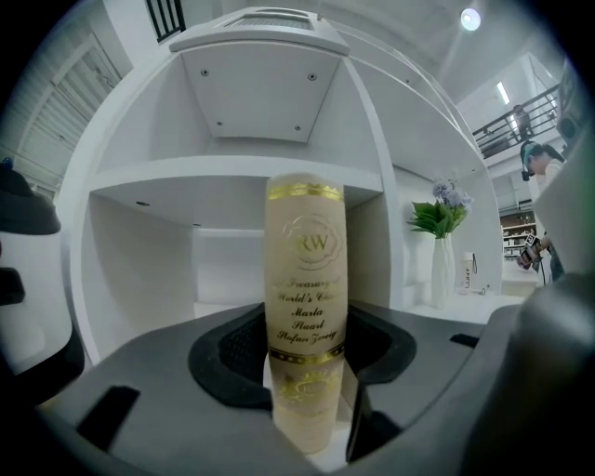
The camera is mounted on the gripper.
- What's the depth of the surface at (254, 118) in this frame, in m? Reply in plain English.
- Close to 0.250 m.
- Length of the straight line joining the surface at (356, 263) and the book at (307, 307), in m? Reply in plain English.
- Roughly 0.080 m.
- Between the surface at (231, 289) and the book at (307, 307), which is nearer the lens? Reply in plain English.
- Closer: the book at (307, 307)
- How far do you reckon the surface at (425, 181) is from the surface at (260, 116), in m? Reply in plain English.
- Roughly 0.673 m.
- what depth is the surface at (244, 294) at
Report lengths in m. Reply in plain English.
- About 0.291 m from the camera.
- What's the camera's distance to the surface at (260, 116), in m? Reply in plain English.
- Roughly 0.246 m from the viewpoint.
